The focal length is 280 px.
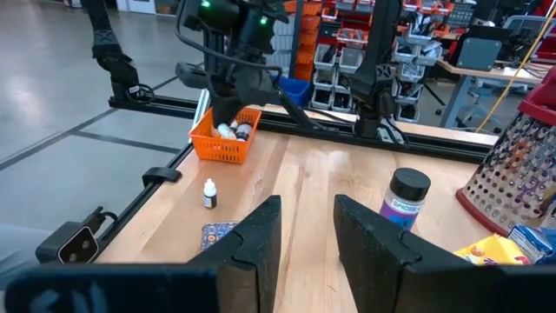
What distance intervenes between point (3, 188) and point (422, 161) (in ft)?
7.271

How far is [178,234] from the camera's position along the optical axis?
0.385m

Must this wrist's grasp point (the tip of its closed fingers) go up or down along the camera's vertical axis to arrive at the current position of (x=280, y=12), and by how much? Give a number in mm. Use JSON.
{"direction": "up", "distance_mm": 233}

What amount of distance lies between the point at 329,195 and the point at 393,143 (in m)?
0.248

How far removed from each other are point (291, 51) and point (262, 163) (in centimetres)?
227.6

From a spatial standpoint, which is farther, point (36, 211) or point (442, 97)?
point (442, 97)

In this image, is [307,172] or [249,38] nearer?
[249,38]

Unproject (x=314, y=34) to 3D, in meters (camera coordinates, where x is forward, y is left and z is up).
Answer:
(2.444, -0.301, 1.079)

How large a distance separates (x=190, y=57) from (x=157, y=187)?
409.7 centimetres

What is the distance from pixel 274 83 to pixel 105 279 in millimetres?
422

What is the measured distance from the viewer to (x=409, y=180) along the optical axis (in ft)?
1.135

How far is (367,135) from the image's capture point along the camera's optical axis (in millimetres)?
649

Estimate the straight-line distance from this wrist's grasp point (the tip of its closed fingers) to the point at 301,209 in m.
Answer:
0.349

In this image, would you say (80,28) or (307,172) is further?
(80,28)

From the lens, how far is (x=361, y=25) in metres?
2.155

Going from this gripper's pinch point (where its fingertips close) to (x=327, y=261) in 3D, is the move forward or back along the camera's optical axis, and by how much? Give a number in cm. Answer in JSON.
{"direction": "forward", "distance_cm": 25.9}

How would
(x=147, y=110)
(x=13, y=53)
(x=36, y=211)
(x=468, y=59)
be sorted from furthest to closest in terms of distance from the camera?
(x=13, y=53), (x=468, y=59), (x=36, y=211), (x=147, y=110)

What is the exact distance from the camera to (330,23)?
221.0 centimetres

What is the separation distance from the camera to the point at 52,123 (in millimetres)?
2377

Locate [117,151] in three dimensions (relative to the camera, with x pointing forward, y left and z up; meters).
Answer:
(2.099, 1.216, 0.048)

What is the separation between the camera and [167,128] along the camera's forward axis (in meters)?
2.511

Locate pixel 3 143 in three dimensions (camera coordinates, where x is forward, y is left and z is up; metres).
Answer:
(2.058, 2.037, 0.112)

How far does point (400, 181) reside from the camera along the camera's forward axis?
1.132 feet

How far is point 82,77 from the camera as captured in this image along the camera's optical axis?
3343 millimetres

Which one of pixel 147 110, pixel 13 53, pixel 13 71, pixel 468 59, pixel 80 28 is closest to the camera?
pixel 147 110

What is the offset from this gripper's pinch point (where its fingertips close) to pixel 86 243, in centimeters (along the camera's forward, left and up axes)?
(21.1, 23.3, -8.0)

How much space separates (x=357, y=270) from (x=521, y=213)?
1.530 feet
